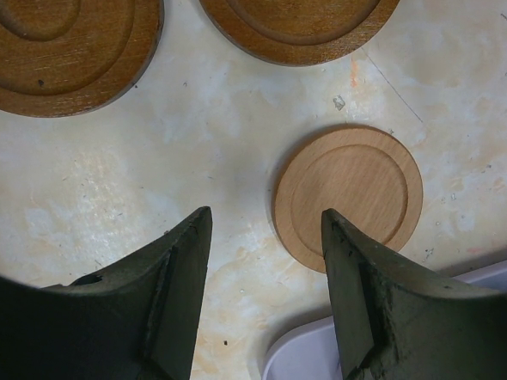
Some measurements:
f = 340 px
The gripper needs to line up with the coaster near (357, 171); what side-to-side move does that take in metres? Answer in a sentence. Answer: The off-center distance of the coaster near (357, 171) from the gripper centerline is 0.050 meters right.
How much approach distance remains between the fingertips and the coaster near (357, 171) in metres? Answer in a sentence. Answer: Along the tool axis, the coaster near (357, 171) sits beyond the tool tip by 0.042 meters.
